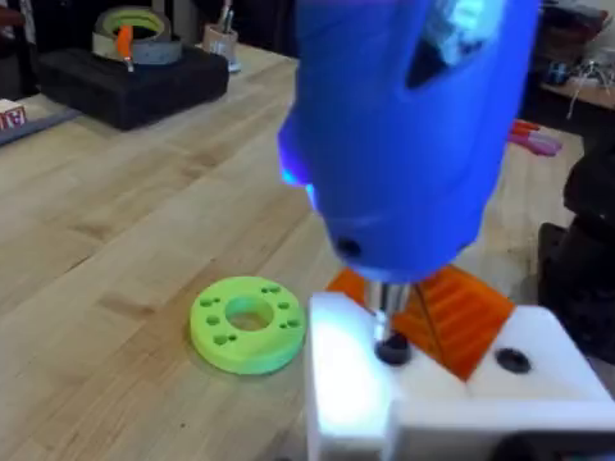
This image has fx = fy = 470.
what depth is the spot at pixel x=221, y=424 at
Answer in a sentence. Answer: The scene depth at the spot at pixel x=221, y=424 is 29.9cm.
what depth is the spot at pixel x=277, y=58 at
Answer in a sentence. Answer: The scene depth at the spot at pixel x=277, y=58 is 98.9cm.
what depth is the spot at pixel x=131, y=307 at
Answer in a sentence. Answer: The scene depth at the spot at pixel x=131, y=307 is 36.6cm.
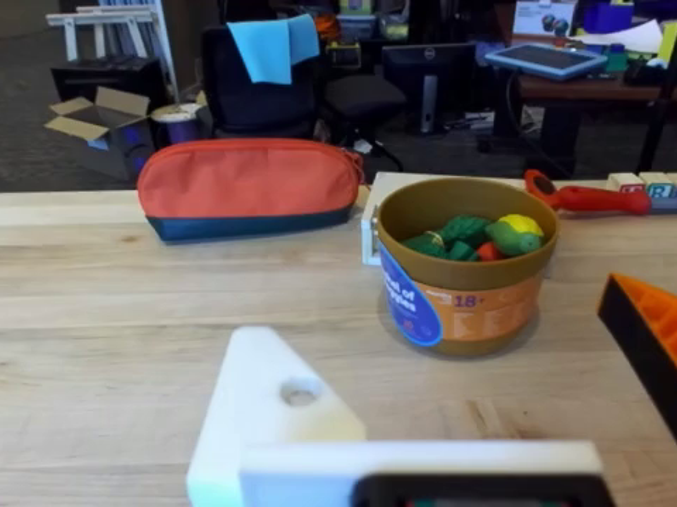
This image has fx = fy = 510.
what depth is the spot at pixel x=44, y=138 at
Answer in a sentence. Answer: The scene depth at the spot at pixel x=44, y=138 is 354.7cm.
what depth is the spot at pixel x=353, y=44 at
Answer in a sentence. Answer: The scene depth at the spot at pixel x=353, y=44 is 284.6cm.
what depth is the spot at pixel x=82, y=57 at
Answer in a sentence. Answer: The scene depth at the spot at pixel x=82, y=57 is 337.4cm.
